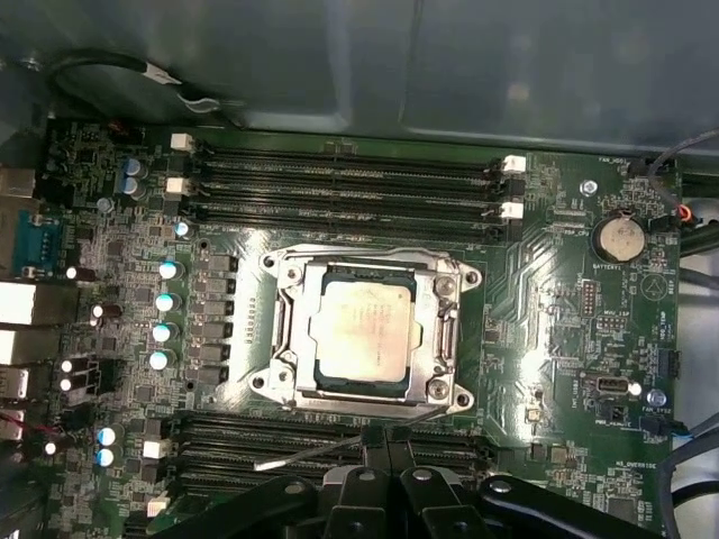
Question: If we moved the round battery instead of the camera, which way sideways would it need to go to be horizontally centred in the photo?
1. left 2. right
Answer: 1

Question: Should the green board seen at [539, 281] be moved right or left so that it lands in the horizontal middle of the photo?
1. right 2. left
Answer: 2

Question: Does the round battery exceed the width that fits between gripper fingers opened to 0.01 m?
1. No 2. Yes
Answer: 2

